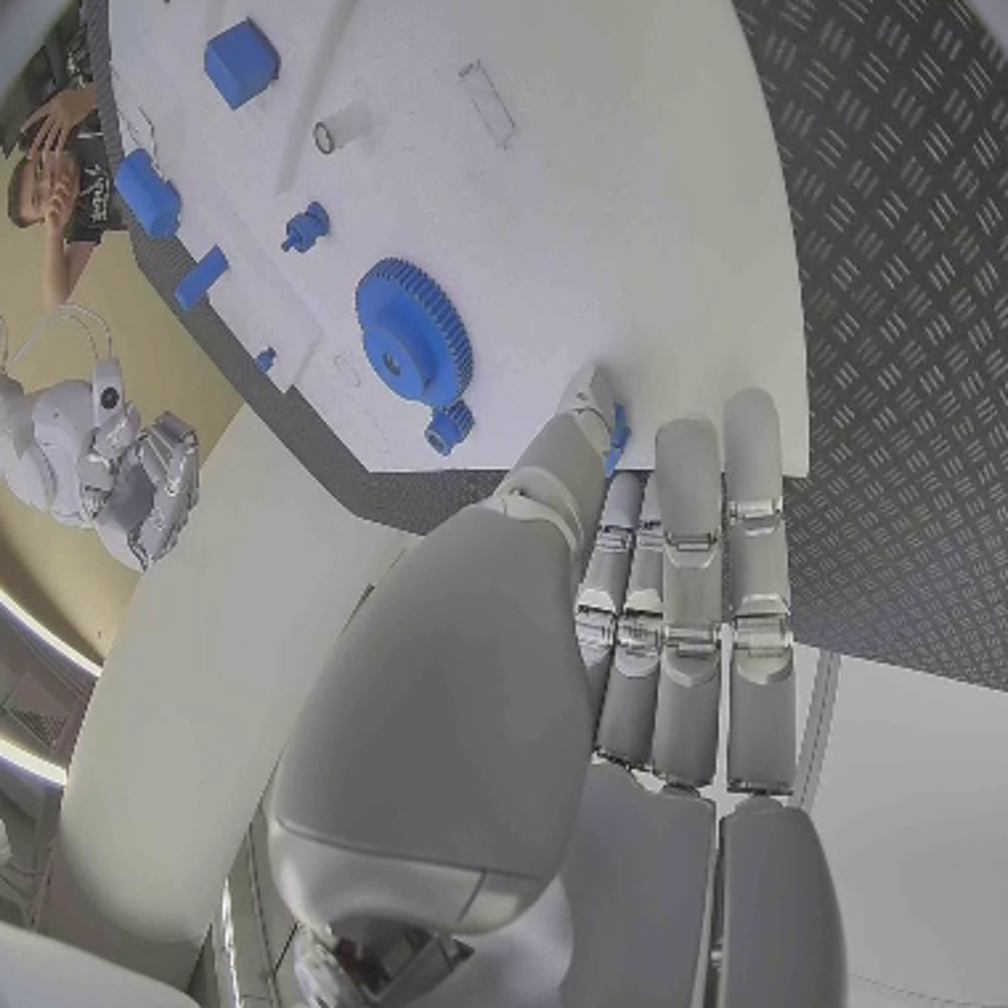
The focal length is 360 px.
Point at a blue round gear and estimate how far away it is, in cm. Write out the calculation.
Position in the image: (415, 340)
Edge pixels: (376, 264), (446, 404)
Apparent size = sqrt((446 - 376)^2 + (404 - 264)^2) = 157 px
Physical size: about 5.7 cm
Distance from the camera = focal length * physical size / apparent size = 360 * 5.7 / 157 = 13.1 cm
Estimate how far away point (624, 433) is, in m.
0.131
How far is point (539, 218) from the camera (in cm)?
8.8
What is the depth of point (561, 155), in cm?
7.0
